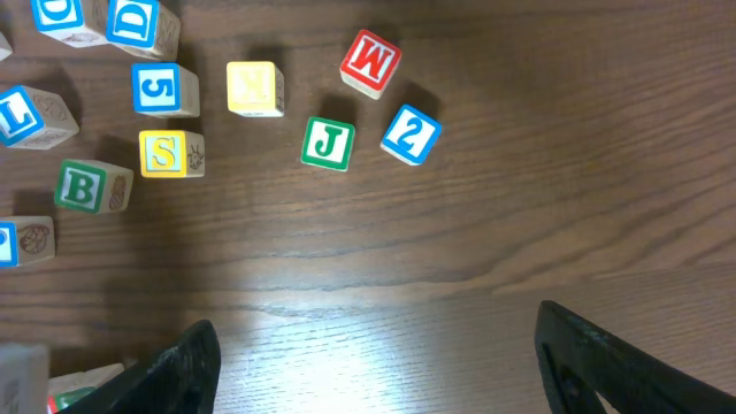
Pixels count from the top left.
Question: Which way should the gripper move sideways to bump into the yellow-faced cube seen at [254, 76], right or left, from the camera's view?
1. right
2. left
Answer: 2

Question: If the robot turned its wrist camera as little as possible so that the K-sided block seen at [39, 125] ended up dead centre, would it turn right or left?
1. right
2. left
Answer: 2

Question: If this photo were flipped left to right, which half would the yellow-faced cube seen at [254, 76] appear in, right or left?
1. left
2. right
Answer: 2

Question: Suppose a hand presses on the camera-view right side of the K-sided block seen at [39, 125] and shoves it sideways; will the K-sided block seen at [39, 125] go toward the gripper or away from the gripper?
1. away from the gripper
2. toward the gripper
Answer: 1

